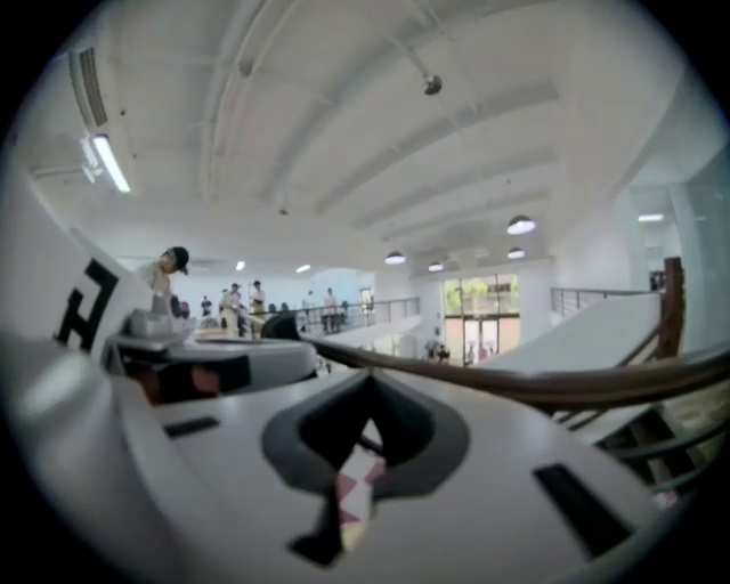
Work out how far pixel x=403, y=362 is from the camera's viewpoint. About 0.474 m from the camera.
